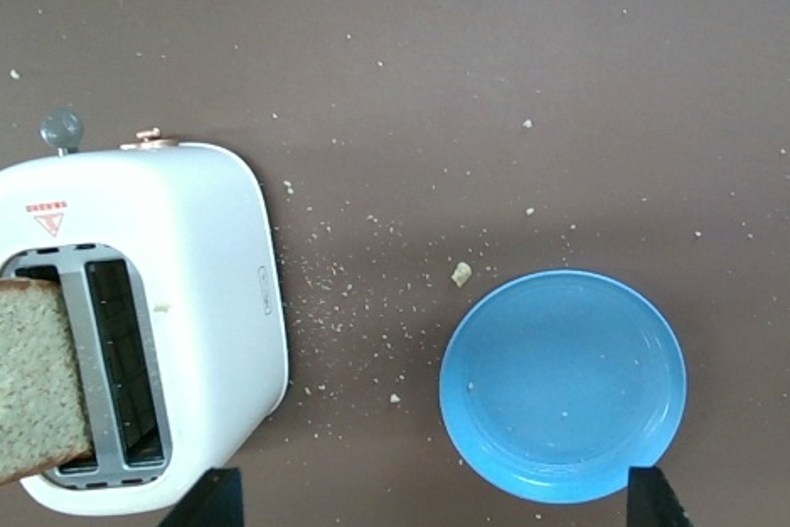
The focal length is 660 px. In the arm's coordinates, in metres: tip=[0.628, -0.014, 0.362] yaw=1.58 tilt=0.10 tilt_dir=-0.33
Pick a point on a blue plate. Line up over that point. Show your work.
Blue plate: at (565, 371)
Spot straight below the gripper: (481, 229)
Gap right in the picture ≈ 0.068 m
Gap up in the picture ≈ -0.119 m
Picture right, in the arm's axes = (cos(yaw), sin(yaw)) = (cos(1.58), sin(1.58)) = (-0.009, 1.000)
Picture up, in the arm's axes = (-sin(yaw), cos(yaw)) = (-1.000, -0.009)
Move = gap right × picture right + gap up × picture up = 0.068 × (-0.009, 1.000) + (-0.119) × (-1.000, -0.009) = (0.118, 0.069) m
Target = tip + move = (0.628, -0.014) + (0.118, 0.069) = (0.746, 0.055) m
Length of the move = √(0.118² + 0.069²) = 0.137 m
Lined up before moving (within 0.02 m)? 0.137 ≥ 0.02, so no
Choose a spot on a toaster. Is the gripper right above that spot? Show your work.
Toaster: at (149, 228)
Spot straight below the gripper: (481, 229)
Gap right in the picture ≈ -0.184 m
Gap up in the picture ≈ 0.033 m
Picture right, in the arm's axes = (cos(yaw), sin(yaw)) = (cos(1.58), sin(1.58)) = (-0.009, 1.000)
Picture up, in the arm's axes = (-sin(yaw), cos(yaw)) = (-1.000, -0.009)
Move = gap right × picture right + gap up × picture up = -0.184 × (-0.009, 1.000) + 0.033 × (-1.000, -0.009) = (-0.031, -0.184) m
Target = tip + move = (0.628, -0.014) + (-0.031, -0.184) = (0.597, -0.198) m
Length of the move = √((-0.031)² + (-0.184)²) = 0.187 m
Lined up (within 0.02 m)? 0.187 ≥ 0.02, so no
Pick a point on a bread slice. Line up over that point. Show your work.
Bread slice: at (10, 421)
Spot straight below the gripper: (481, 229)
Gap right in the picture ≈ -0.247 m
Gap up in the picture ≈ -0.064 m
Picture right, in the arm's axes = (cos(yaw), sin(yaw)) = (cos(1.58), sin(1.58)) = (-0.009, 1.000)
Picture up, in the arm's axes = (-sin(yaw), cos(yaw)) = (-1.000, -0.009)
Move = gap right × picture right + gap up × picture up = -0.247 × (-0.009, 1.000) + (-0.064) × (-1.000, -0.009) = (0.066, -0.246) m
Target = tip + move = (0.628, -0.014) + (0.066, -0.246) = (0.694, -0.260) m
Length of the move = √(0.066² + (-0.246)²) = 0.255 m
Lined up before moving (within 0.02 m)? 0.255 ≥ 0.02, so no
